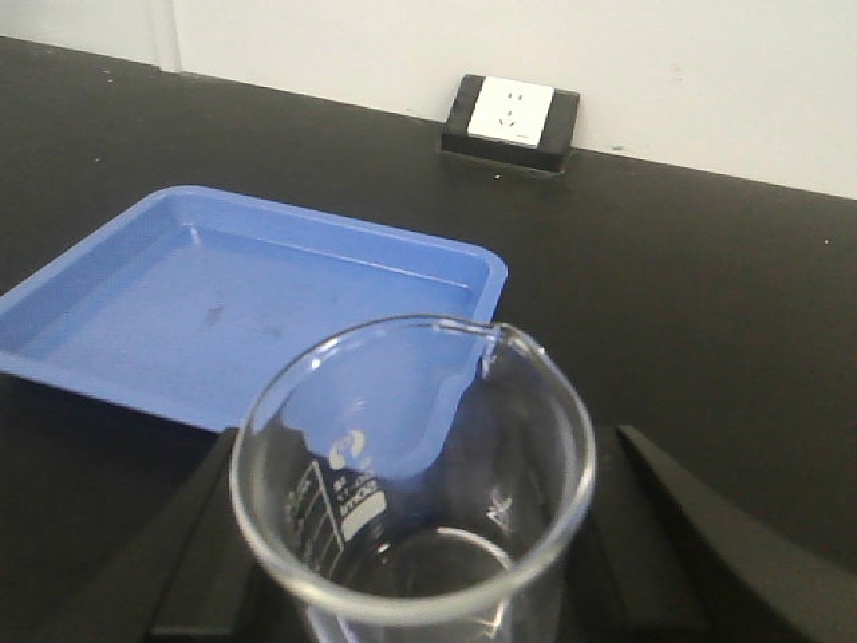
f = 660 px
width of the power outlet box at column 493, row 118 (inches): 5.7
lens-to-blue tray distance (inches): 20.3
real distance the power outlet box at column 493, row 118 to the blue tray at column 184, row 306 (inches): 17.4
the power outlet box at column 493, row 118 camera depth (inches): 31.1
